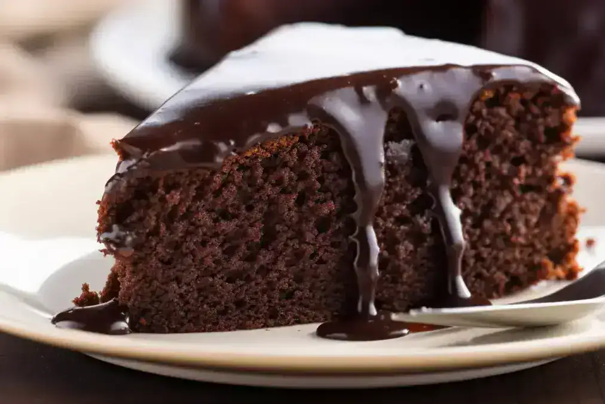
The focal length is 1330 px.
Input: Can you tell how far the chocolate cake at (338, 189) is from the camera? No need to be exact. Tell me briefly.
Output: Measured from the camera, the chocolate cake at (338, 189) is 29cm away.
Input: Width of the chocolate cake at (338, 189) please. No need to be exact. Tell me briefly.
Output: The chocolate cake at (338, 189) is roughly 7cm across.
